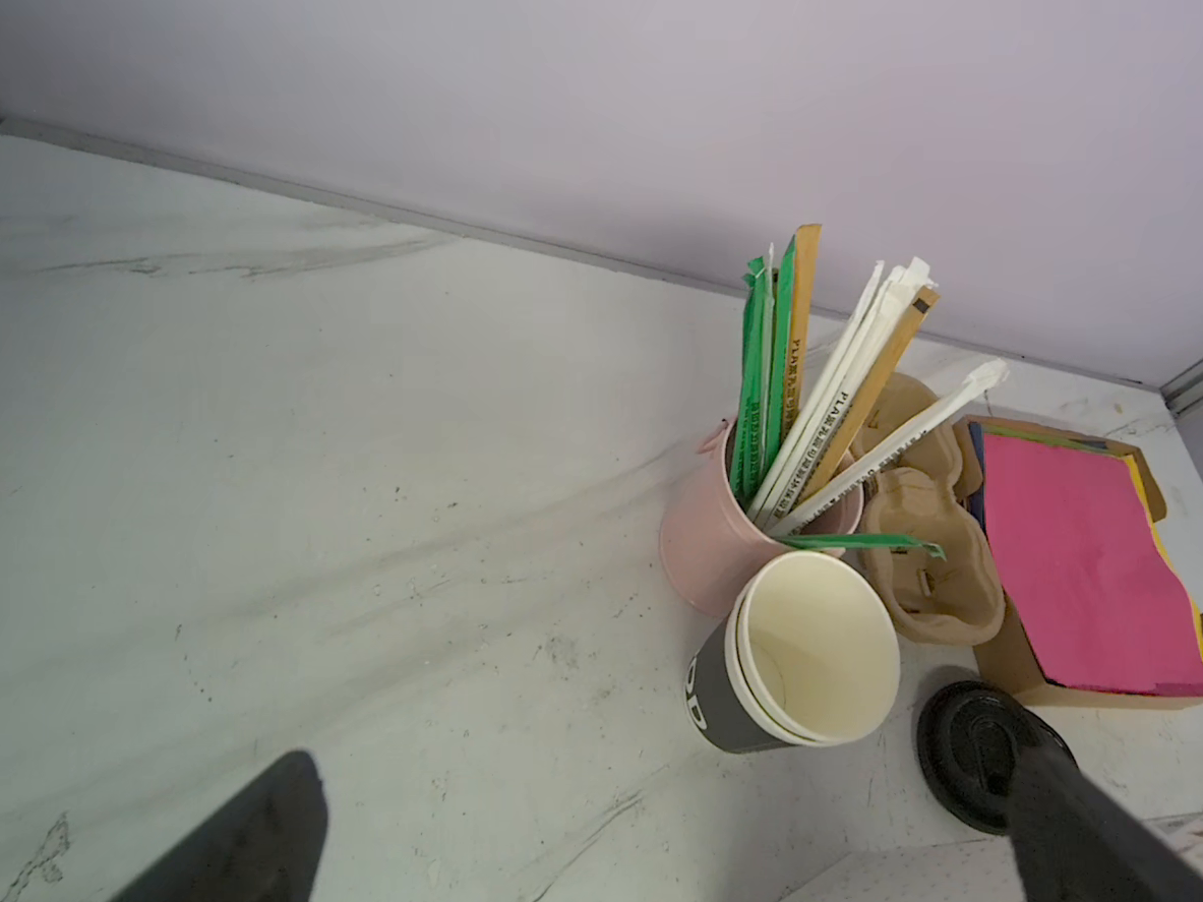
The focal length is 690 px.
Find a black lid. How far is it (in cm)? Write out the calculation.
Pixel: (976, 728)
Opposite edges: (936, 798), (1023, 707)
Span in pixels = √((1023 − 936)² + (798 − 707)²) = 126 px
Real span ≈ 8.7 cm
Depth = focal length × real span / span in pixels = 690 × 8.7 / 126 = 47.6 cm
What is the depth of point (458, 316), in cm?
52.1
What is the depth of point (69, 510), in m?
0.371
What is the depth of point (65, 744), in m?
0.322
